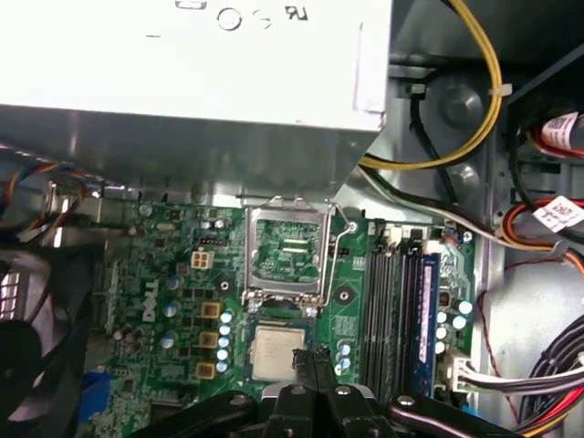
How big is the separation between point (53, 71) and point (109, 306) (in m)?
0.17

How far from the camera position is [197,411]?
92 millimetres

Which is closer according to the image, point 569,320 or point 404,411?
point 404,411

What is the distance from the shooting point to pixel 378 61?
0.09 metres

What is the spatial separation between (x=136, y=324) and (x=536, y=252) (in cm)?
26.4

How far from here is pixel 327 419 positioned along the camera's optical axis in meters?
0.10

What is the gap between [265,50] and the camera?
3.57 inches

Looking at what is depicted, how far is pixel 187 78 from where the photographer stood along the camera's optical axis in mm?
91

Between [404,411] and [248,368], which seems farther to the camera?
[248,368]

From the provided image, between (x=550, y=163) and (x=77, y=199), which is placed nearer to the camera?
(x=77, y=199)

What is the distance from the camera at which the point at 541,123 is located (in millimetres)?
182

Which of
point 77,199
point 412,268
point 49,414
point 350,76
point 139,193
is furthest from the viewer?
point 139,193

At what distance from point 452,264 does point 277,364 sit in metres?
0.12

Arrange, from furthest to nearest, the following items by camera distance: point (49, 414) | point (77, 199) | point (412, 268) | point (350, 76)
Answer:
point (412, 268)
point (77, 199)
point (49, 414)
point (350, 76)

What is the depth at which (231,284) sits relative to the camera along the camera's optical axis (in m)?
0.23

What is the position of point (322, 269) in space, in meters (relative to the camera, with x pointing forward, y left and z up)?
(0.211, -0.018, -0.027)

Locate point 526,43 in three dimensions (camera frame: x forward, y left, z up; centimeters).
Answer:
(20.4, -13.4, 10.3)

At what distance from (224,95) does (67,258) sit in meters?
0.12

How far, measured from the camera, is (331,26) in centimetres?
9.1

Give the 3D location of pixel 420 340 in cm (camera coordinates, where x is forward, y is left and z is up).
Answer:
(20.8, -7.4, -6.8)

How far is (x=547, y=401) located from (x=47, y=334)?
23.6 cm

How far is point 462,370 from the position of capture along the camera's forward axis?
0.20 metres

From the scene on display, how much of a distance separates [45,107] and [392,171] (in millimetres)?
198
